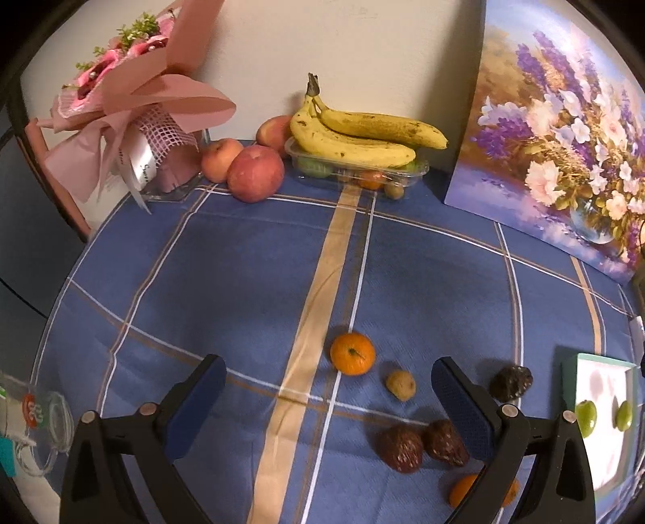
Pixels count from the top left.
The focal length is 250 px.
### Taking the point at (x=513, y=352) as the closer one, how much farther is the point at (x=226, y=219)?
8.5cm

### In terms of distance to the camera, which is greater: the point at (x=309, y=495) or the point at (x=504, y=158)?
the point at (x=504, y=158)

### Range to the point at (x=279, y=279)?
24.8cm

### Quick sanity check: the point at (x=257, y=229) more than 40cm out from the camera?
no

